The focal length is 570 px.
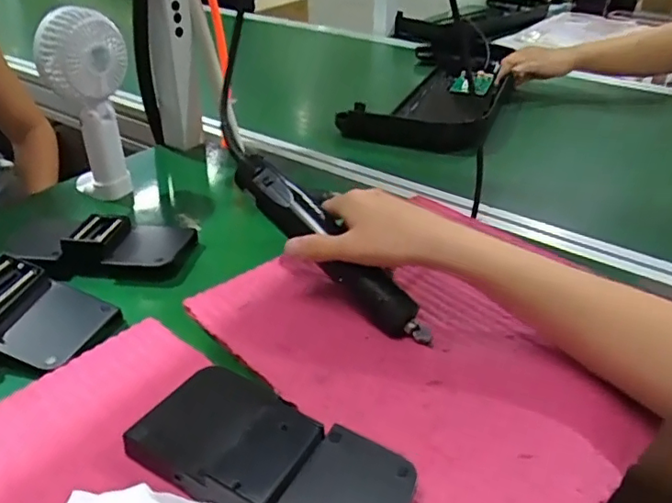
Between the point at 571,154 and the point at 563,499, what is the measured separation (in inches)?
25.70

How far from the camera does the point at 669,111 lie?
927mm

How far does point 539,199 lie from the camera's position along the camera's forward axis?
90.8cm

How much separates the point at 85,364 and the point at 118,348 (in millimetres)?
25

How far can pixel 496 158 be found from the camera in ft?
2.778

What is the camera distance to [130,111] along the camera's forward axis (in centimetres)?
89.4

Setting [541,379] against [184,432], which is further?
[541,379]

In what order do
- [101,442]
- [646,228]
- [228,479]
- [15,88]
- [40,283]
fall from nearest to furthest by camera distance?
[228,479] < [101,442] < [40,283] < [15,88] < [646,228]

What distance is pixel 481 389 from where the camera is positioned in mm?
393

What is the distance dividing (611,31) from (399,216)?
127.4 centimetres

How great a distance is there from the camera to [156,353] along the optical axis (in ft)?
1.352

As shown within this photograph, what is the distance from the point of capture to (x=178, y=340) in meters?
0.423

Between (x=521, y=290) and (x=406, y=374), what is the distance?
0.333ft

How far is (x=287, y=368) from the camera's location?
40.8 centimetres

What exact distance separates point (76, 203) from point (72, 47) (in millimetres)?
169

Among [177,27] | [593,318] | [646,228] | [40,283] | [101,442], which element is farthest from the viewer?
[646,228]

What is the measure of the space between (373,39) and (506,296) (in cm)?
105.3

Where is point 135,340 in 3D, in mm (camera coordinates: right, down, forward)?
(-151, 67, 424)

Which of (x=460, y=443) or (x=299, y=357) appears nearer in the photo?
(x=460, y=443)

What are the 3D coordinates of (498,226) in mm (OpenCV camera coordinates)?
(171, -27, 596)

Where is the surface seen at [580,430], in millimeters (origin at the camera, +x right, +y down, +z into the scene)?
(160, 117, 369)

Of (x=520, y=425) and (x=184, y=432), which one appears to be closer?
(x=184, y=432)

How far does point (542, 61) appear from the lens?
0.897 m
